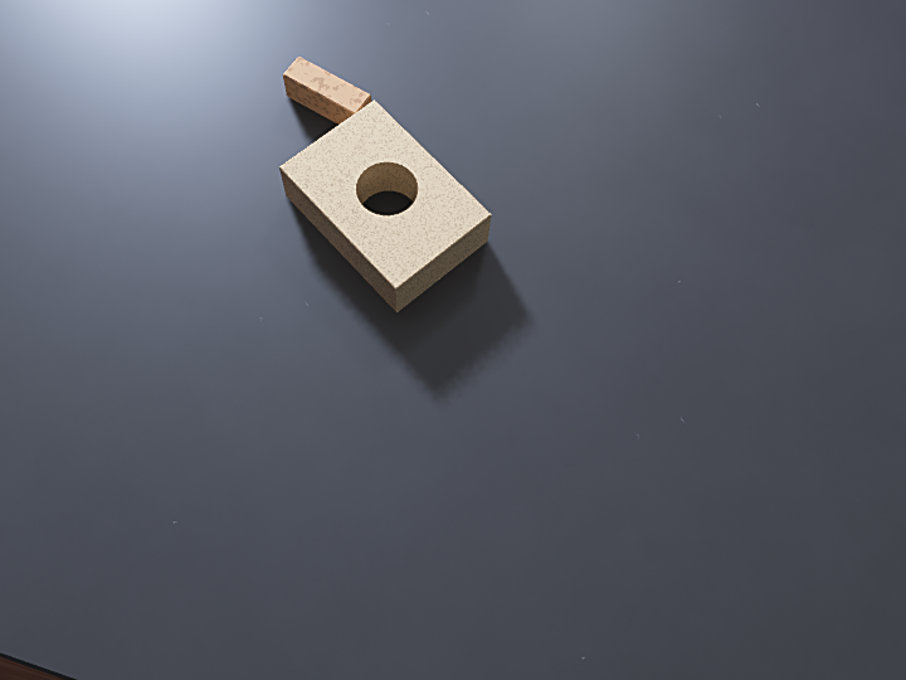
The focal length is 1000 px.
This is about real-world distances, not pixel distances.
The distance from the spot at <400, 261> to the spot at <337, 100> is 4.8 in.
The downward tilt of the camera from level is 67°.
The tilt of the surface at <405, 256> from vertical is 90°.
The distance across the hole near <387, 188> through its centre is 1.4 in.
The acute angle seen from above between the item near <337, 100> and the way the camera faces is 63°.
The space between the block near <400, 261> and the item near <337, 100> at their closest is 0.2 in.
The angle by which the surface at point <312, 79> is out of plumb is 90°.
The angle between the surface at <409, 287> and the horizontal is 89°.
